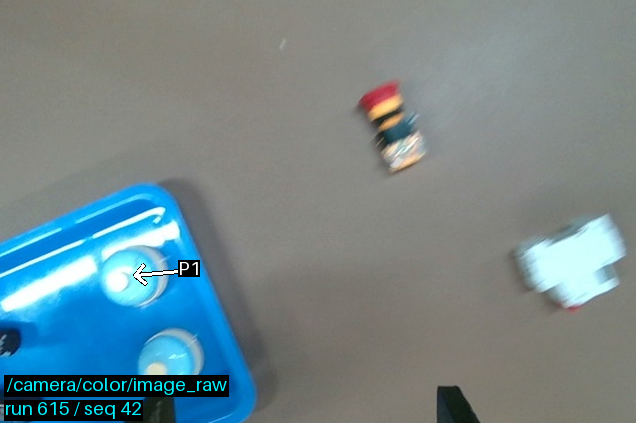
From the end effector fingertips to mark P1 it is 12.9 inches.
